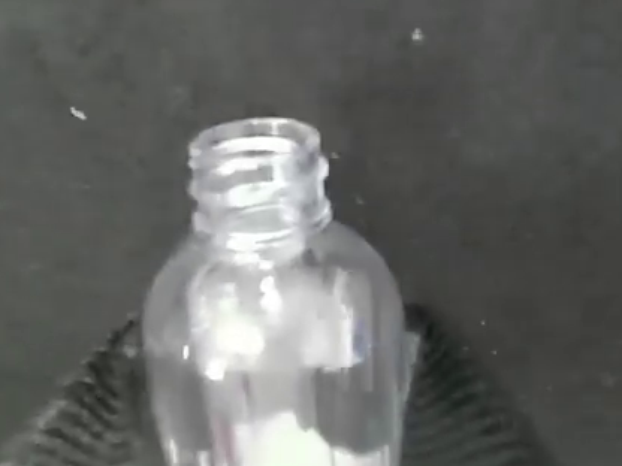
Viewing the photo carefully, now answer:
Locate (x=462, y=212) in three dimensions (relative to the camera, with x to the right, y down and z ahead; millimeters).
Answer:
(28, -4, 125)

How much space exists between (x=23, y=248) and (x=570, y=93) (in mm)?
107

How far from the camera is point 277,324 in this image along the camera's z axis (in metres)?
0.10

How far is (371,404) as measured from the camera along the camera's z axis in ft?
0.36

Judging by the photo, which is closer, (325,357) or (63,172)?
(325,357)

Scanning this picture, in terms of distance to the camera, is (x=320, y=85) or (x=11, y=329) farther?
(x=11, y=329)

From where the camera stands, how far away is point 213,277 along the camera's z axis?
108 millimetres

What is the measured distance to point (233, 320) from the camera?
0.346 ft

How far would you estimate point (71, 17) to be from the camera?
116 millimetres

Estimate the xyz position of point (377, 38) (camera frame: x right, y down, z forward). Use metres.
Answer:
(0.011, -0.032, 0.112)

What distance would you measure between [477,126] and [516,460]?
5.6 cm

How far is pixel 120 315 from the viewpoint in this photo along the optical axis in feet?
0.47

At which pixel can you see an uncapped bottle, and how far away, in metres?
(263,263), 0.107 metres

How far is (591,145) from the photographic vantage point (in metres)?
0.12

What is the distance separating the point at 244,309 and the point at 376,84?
44 mm

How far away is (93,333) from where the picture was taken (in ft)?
0.47
